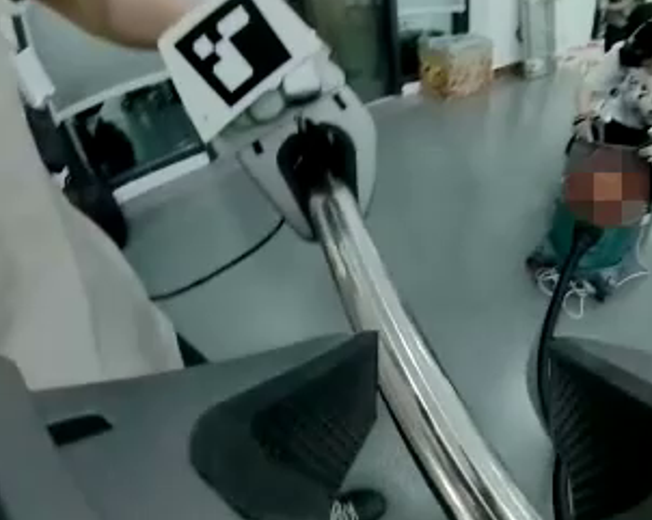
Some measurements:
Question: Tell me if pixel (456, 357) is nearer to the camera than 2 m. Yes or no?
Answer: Yes.

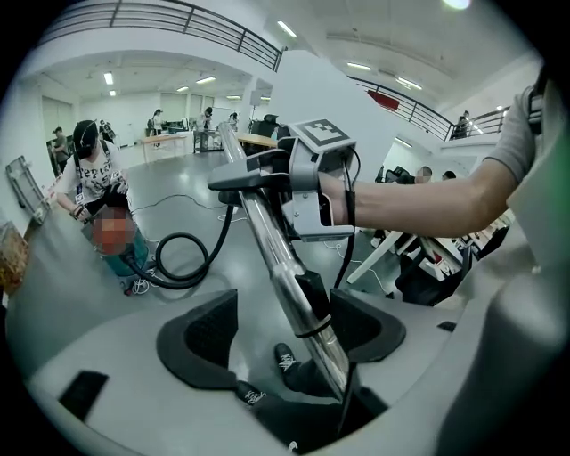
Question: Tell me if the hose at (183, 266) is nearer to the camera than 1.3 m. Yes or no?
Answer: Yes.

